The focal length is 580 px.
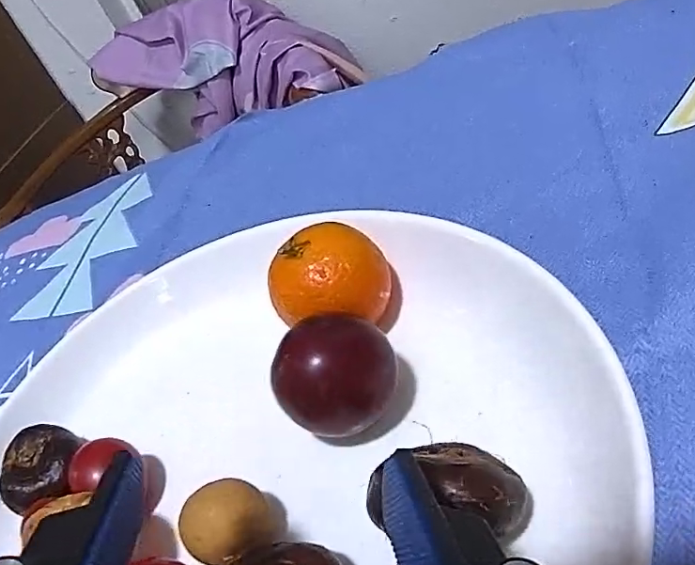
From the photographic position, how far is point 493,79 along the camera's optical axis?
336 mm

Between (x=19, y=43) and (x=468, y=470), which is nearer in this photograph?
(x=468, y=470)

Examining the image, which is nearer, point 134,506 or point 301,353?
point 134,506

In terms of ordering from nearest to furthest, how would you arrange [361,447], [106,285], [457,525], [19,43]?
[457,525]
[361,447]
[106,285]
[19,43]

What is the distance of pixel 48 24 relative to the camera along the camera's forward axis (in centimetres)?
113.5

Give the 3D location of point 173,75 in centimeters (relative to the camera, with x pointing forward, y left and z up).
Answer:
(93.0, 29.3, 36.4)

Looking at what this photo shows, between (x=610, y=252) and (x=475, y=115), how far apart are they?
0.134 metres

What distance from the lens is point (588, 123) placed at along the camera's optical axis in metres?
0.276

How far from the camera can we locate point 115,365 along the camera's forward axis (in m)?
0.247

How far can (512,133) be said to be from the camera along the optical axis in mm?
293

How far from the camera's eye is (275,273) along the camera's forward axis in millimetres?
215

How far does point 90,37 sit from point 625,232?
1302 millimetres

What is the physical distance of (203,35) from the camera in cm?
87.7

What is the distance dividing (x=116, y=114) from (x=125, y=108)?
21 millimetres

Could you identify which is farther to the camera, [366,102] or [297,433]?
[366,102]

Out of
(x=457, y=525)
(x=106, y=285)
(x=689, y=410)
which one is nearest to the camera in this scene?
(x=457, y=525)

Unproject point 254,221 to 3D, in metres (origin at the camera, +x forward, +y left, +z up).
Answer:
(0.318, 0.051, 0.034)

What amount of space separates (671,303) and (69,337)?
0.257 m

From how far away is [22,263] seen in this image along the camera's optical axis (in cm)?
41.5

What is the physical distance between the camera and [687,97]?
10.15 inches

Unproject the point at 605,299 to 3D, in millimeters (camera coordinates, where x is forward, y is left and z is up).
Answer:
(201, -96, -5)

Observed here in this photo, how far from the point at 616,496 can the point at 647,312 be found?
0.089 meters

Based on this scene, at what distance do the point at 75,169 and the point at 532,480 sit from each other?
3.696 ft
